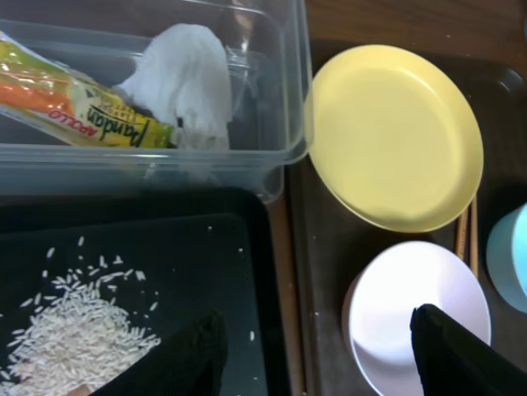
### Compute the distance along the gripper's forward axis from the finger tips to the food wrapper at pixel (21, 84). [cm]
17.2

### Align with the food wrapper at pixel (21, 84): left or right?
left

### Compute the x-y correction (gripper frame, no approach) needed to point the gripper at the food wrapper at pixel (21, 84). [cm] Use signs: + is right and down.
-19.5, -3.7

